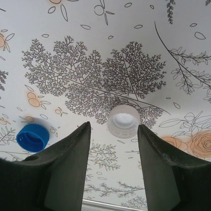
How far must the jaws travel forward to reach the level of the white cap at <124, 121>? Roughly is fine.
Approximately 0.01 m
